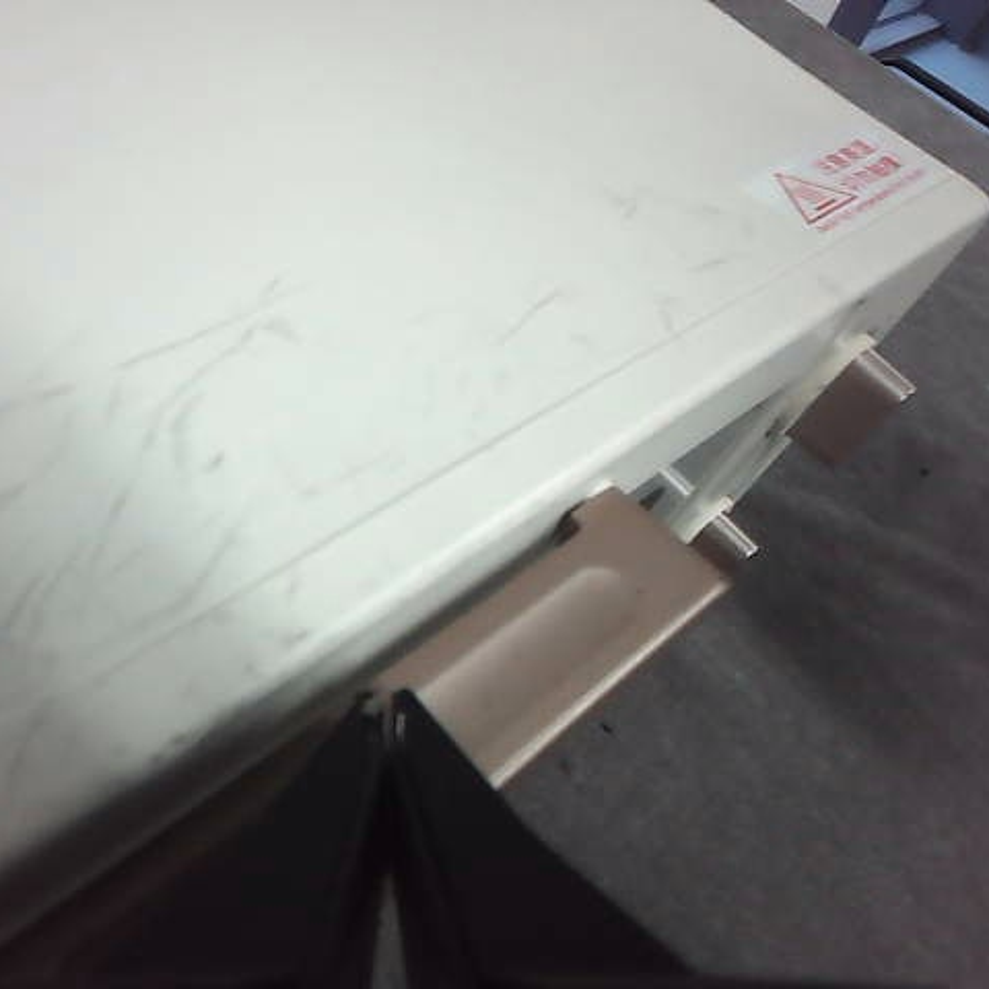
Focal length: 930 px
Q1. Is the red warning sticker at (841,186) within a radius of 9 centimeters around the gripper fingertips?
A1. No

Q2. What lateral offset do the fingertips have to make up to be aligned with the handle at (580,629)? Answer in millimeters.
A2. Right: 29 millimeters

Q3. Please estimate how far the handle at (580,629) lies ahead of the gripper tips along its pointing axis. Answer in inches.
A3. Roughly 1.0 inches

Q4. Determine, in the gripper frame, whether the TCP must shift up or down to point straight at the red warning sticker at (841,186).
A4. Up

